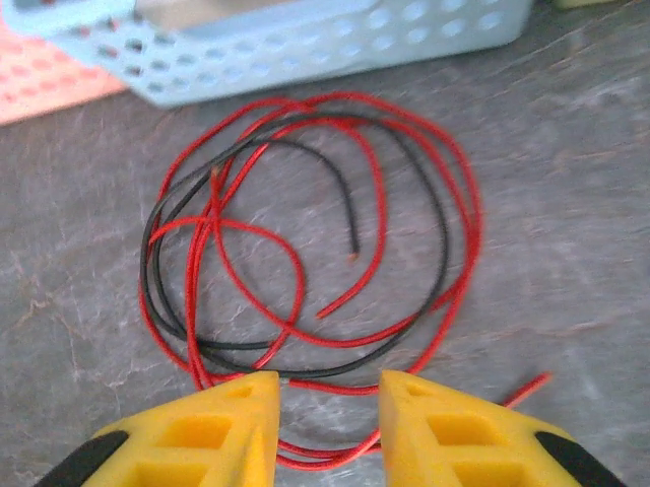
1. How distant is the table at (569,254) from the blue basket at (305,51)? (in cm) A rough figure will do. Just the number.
14
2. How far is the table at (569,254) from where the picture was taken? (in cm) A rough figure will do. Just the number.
16
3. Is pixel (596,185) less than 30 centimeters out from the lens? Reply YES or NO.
YES
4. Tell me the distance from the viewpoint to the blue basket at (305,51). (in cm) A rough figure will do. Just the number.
17
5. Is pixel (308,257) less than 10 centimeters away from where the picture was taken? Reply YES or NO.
NO
